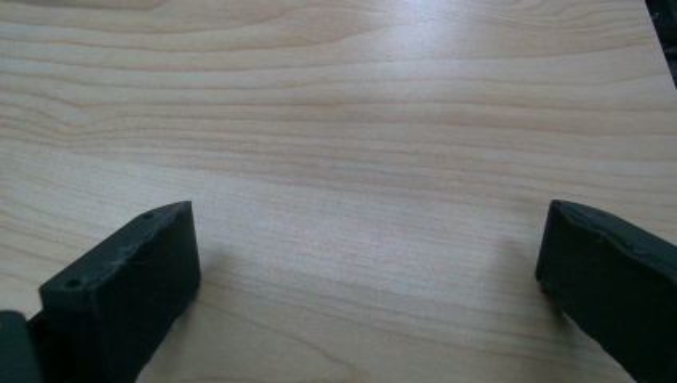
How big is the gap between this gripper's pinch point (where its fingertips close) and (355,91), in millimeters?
46

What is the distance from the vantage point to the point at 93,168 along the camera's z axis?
114 millimetres

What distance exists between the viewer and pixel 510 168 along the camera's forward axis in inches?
4.47

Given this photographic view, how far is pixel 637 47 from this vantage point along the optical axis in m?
0.138

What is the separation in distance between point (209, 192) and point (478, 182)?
0.086 metres

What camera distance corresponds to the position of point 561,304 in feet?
0.268

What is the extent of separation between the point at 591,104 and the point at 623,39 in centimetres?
4.2

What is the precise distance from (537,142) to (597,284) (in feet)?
0.208

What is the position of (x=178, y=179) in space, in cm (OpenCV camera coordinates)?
(-5.2, -0.4, 11.2)

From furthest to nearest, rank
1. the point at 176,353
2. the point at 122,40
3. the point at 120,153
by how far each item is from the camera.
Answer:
1. the point at 122,40
2. the point at 120,153
3. the point at 176,353

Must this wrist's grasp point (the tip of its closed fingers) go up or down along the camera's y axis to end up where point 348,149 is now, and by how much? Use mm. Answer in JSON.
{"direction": "up", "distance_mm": 21}

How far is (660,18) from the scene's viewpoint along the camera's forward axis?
0.486 ft

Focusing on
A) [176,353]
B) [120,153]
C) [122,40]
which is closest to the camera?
[176,353]

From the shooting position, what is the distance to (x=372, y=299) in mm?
95

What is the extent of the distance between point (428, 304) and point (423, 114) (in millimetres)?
66

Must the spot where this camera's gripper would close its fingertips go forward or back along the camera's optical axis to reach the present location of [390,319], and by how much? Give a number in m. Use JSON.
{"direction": "back", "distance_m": 0.020}

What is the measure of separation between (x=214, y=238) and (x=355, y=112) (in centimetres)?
6.4

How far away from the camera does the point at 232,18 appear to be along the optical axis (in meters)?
0.147

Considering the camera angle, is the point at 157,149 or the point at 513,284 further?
the point at 157,149

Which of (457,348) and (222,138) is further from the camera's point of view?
(222,138)

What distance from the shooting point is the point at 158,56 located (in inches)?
5.38

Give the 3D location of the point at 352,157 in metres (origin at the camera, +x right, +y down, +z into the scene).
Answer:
(0.005, -0.011, 0.116)

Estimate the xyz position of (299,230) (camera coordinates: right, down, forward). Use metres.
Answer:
(-0.012, 0.012, 0.104)

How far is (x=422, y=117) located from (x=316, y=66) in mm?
45

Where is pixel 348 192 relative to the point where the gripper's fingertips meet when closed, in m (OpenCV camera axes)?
(-0.005, -0.006, -0.002)

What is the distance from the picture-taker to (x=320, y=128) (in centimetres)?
12.1
